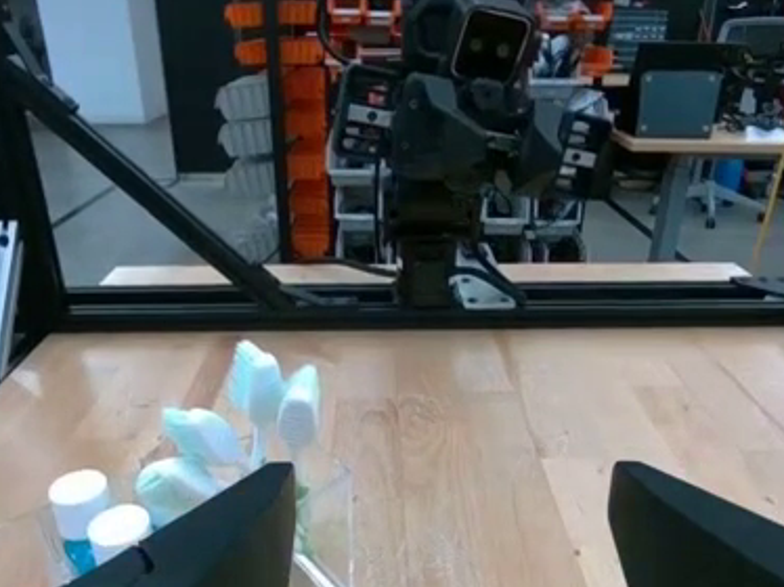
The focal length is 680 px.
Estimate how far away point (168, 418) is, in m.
0.205
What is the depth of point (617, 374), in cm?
55.9
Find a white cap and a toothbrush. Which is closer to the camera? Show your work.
White cap: pixel (78, 493), depth ≈ 26.5 cm
Toothbrush: pixel (204, 435), depth ≈ 20.8 cm
Comparison: 20.8 < 26.5
Closer to the camera: toothbrush
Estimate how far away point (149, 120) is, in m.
4.663
